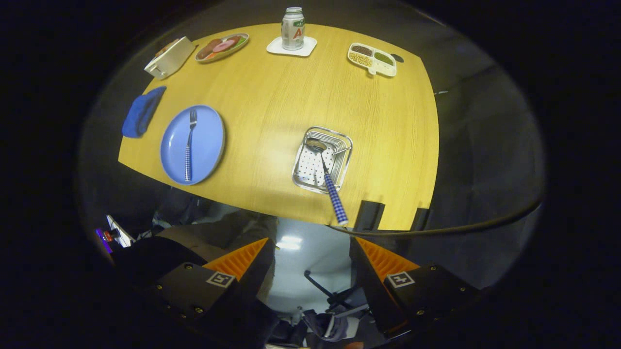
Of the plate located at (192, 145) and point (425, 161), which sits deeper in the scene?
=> point (425, 161)
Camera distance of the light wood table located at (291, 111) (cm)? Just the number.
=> 31.3
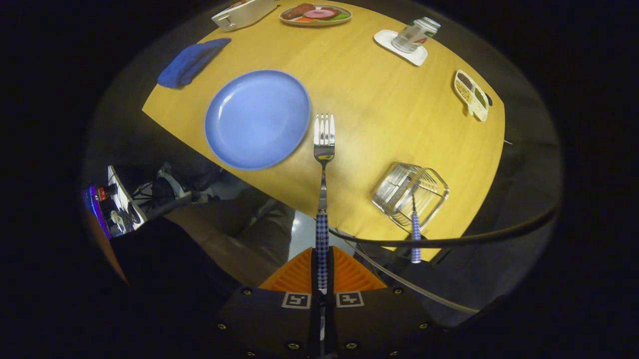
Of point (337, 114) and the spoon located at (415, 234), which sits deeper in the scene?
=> point (337, 114)
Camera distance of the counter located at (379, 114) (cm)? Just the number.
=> 26.3
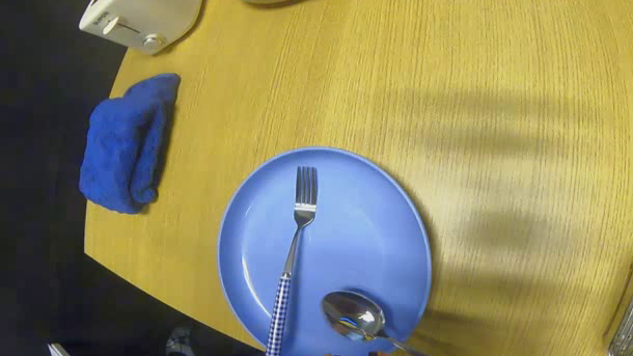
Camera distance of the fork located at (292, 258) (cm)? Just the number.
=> 29.4
